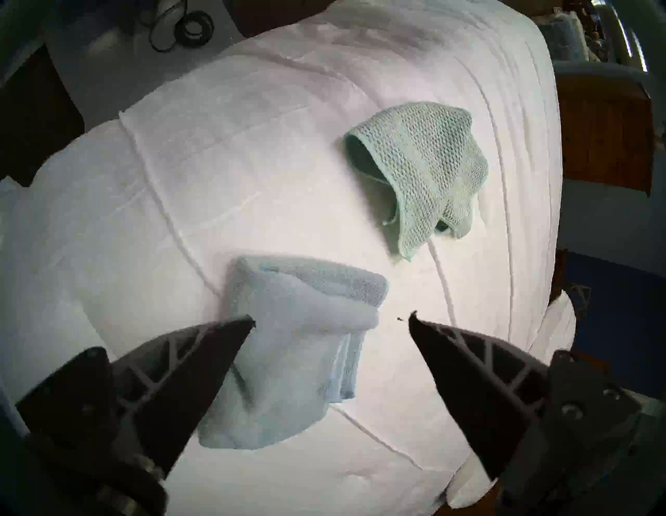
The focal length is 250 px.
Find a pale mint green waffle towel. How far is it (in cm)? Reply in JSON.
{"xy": [419, 147], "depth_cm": 24.2}
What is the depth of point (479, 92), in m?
0.335
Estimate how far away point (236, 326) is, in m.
0.102
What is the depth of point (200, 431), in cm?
16.1
